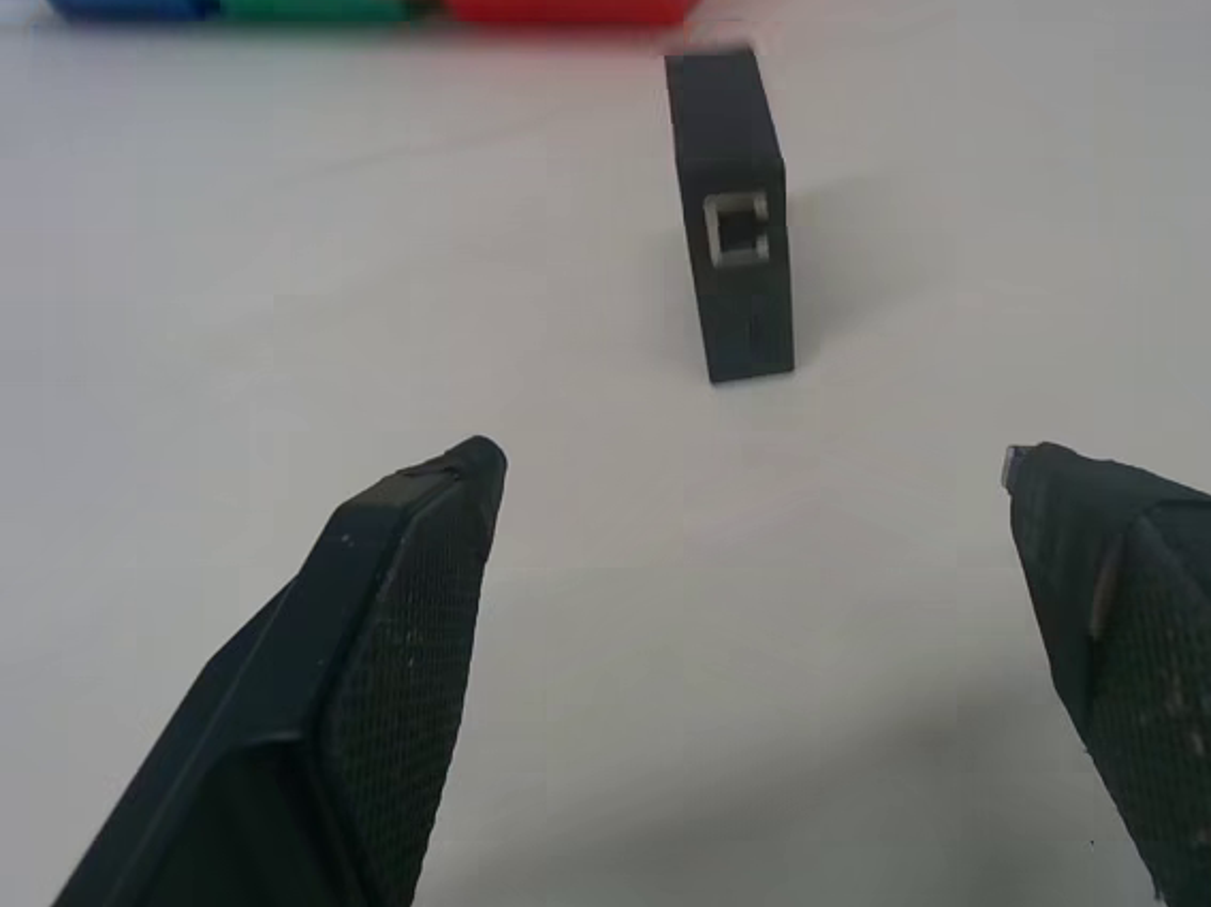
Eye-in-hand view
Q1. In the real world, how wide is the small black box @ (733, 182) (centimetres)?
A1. 1.9 centimetres

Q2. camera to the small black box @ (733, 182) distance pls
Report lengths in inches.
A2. 6.3 inches

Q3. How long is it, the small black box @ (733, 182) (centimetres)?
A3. 7.3 centimetres

